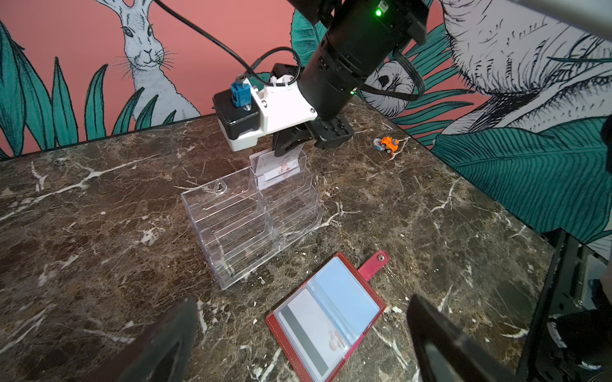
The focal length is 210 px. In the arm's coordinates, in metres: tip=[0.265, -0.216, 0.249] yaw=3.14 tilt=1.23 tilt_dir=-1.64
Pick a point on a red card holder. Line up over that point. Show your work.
Red card holder: at (377, 261)
Spot straight below the gripper: (264, 367)
Gap right in the image ≈ 0.173 m
Gap up in the image ≈ 0.130 m
Image right, in the arm's axes = (cos(yaw), sin(yaw)) = (cos(3.14), sin(3.14)) = (-1.000, 0.002)
Image up, in the arm's axes = (-sin(yaw), cos(yaw)) = (-0.002, -1.000)
Move = gap right · image right + gap up · image up = 0.173 · (-1.000, 0.002) + 0.130 · (-0.002, -1.000) = (-0.173, -0.130) m
Target = tip + move = (0.265, -0.216) + (-0.173, -0.130) = (0.092, -0.346) m
Distance to move = √((-0.173)² + (-0.130)²) = 0.216 m
Lined up to begin with (within 0.02 m)? 0.216 ≥ 0.02, so no
